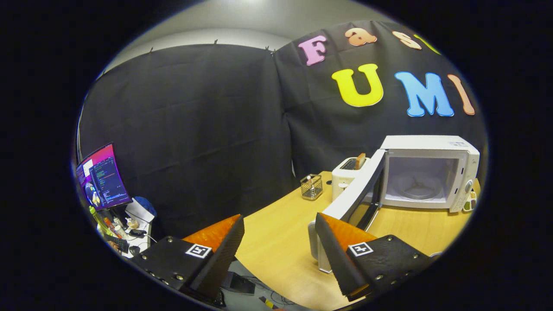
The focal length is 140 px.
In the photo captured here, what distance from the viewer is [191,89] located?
24.83 inches

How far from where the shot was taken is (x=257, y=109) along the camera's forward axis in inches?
35.96

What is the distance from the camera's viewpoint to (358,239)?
0.263ft

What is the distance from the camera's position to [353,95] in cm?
70.1

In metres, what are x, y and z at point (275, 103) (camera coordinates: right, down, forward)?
(-0.041, -0.507, 0.992)

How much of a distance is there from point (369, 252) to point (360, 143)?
86.5cm

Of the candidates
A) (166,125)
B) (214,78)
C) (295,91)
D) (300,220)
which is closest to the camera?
(300,220)

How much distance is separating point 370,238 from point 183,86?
1.036 m

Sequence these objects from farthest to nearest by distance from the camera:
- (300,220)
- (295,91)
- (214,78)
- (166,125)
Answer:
(295,91) > (214,78) > (166,125) > (300,220)

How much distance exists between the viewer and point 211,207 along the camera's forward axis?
76.8cm

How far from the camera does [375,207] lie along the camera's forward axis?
0.364m

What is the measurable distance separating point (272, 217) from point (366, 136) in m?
0.728

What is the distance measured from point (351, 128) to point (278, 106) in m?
0.567

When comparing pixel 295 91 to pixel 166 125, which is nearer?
pixel 166 125

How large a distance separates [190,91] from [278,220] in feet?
3.082

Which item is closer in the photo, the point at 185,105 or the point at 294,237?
the point at 294,237

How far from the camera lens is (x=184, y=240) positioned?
71mm

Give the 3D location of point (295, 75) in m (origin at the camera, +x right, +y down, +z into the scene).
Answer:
(0.118, -0.782, 0.925)

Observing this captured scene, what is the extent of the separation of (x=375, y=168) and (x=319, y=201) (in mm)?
377

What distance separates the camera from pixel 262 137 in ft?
3.118

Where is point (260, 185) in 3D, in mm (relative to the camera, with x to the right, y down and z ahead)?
(-142, 197, 964)

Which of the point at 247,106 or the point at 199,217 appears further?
the point at 247,106

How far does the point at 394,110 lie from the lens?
543 mm
